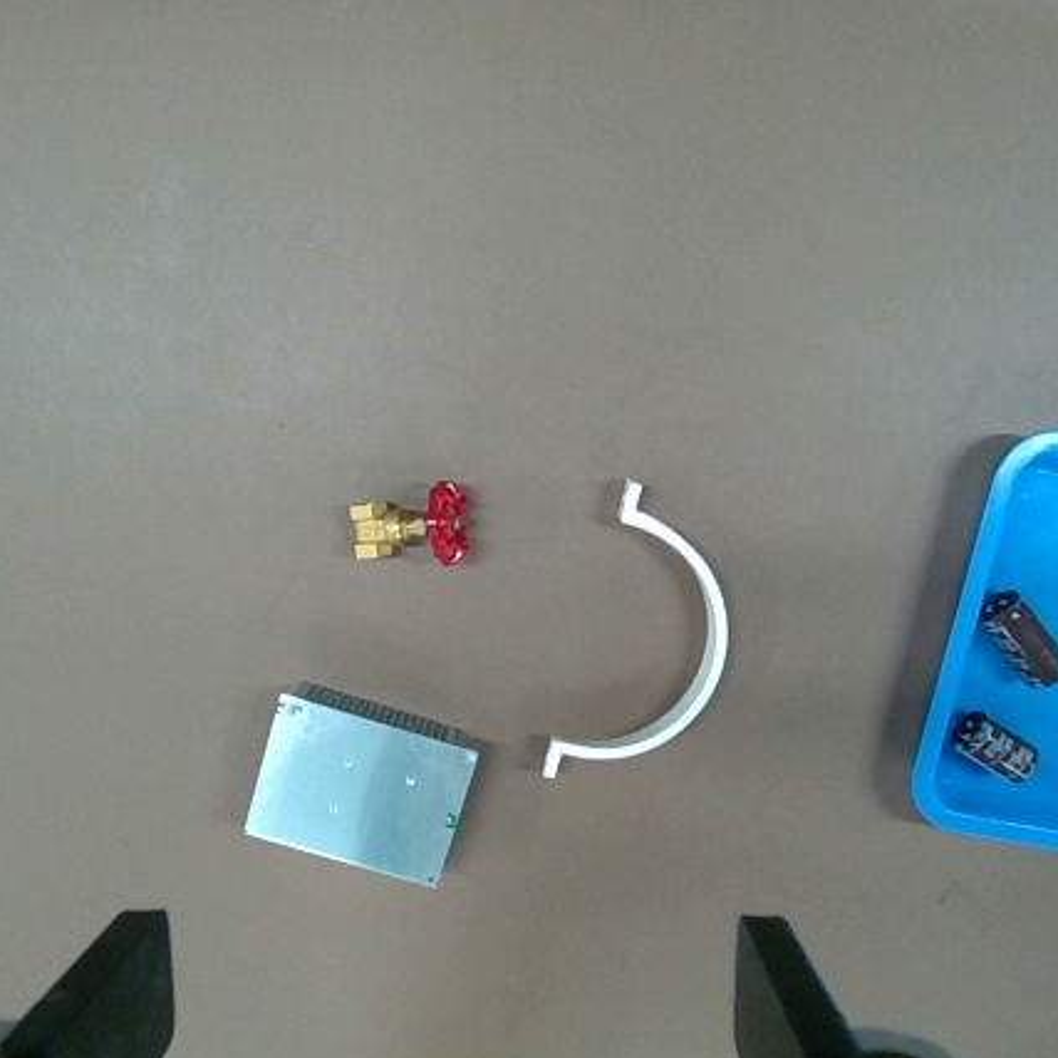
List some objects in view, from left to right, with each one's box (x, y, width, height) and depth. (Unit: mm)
- silver metal box: [245, 684, 236, 203]; 612 mm
- brass valve: [349, 481, 122, 86]; 594 mm
- white curved handle: [543, 481, 185, 297]; 614 mm
- black cylindrical capacitor: [951, 711, 87, 72]; 620 mm

